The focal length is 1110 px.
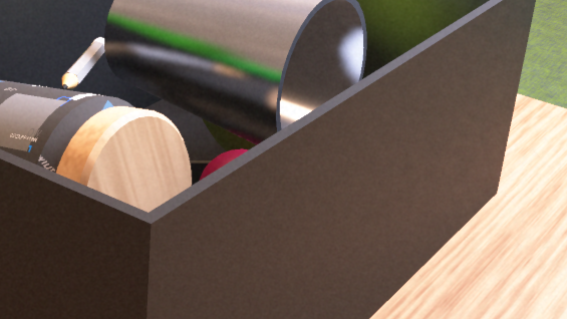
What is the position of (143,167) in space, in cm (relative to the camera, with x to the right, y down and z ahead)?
(-5.0, 0.3, 39.7)

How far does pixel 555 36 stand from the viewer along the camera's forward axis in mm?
2658

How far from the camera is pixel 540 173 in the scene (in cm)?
61.2

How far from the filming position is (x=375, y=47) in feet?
1.935

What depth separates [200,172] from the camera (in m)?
0.526

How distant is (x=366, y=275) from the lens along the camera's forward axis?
1.497 feet

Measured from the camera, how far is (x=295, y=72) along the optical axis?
0.497m

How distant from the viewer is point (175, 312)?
0.327 m

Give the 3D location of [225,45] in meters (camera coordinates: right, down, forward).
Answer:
(-0.023, -0.045, 0.441)

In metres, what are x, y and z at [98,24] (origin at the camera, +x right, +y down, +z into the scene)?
(-0.095, -0.070, 0.571)

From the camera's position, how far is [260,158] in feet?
1.123

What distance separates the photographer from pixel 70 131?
15.20 inches
